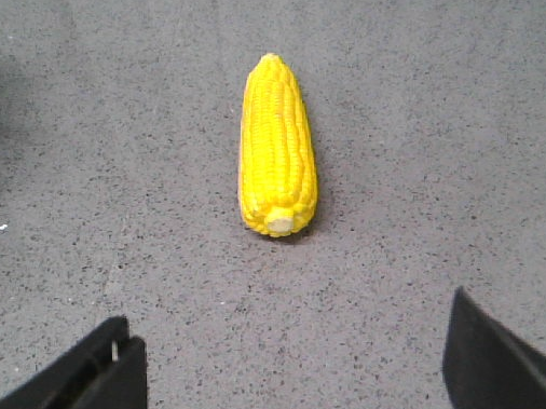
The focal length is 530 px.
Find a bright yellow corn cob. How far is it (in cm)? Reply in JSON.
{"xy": [278, 188], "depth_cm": 32.5}
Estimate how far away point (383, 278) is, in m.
0.333
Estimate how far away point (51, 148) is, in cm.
41.0
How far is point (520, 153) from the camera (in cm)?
40.6
